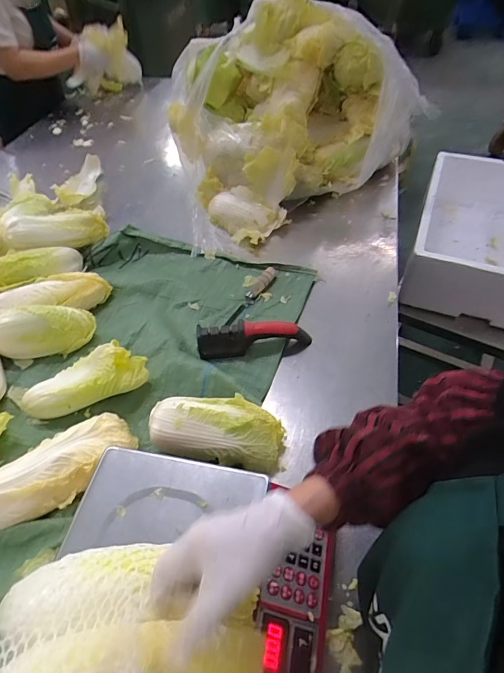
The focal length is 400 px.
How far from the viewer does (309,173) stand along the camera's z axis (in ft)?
3.23

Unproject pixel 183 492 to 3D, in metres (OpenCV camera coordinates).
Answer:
(-0.083, 0.189, 0.479)

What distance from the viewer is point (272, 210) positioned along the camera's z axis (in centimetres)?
97.3

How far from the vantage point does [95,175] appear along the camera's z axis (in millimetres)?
1219

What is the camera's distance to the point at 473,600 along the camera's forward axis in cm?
21.0

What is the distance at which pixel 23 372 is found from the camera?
72.6 centimetres

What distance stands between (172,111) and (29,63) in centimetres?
94.3

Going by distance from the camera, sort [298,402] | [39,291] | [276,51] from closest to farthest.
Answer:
[298,402], [39,291], [276,51]

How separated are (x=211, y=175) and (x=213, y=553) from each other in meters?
0.92

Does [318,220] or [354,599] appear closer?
[354,599]

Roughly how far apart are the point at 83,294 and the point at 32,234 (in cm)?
17.9

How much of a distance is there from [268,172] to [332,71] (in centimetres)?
31.6

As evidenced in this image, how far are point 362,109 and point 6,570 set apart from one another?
3.784 feet

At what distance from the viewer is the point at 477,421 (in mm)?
340

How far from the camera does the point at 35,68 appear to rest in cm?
151.2

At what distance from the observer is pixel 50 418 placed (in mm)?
664

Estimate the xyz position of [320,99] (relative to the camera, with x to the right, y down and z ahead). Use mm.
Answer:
(183, -636, 1063)

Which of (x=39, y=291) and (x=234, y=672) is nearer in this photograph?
(x=234, y=672)

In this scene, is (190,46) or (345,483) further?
(190,46)

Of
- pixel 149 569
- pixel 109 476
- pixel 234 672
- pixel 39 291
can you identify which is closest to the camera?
pixel 234 672

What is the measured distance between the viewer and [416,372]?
4.952 feet

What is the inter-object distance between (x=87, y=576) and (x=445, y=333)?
1022 millimetres

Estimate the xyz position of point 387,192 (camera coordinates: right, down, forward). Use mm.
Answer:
(372, -395, 1090)
